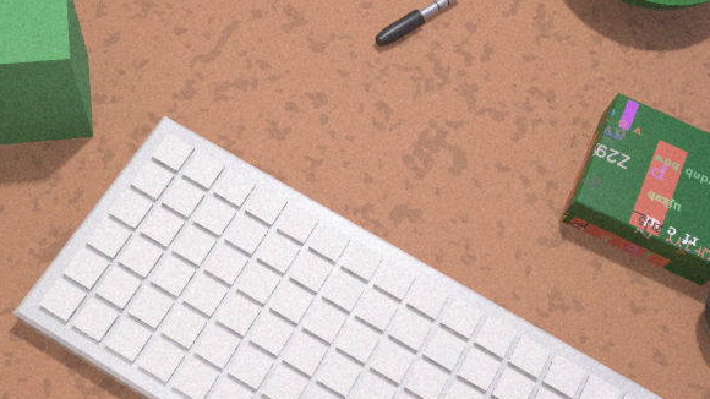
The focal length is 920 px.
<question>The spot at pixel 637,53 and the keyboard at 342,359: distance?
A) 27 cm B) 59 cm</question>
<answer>A</answer>
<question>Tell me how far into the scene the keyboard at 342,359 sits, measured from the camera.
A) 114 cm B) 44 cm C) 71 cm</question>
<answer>B</answer>
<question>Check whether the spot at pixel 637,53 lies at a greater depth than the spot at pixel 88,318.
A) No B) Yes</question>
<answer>B</answer>
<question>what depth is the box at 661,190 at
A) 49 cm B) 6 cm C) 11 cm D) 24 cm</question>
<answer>A</answer>
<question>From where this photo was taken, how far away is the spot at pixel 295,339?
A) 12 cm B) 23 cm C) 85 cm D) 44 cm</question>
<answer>D</answer>
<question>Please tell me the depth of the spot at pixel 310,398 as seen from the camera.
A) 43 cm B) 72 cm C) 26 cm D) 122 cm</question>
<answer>A</answer>
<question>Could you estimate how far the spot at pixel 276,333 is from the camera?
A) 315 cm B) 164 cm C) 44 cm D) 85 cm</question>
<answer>C</answer>
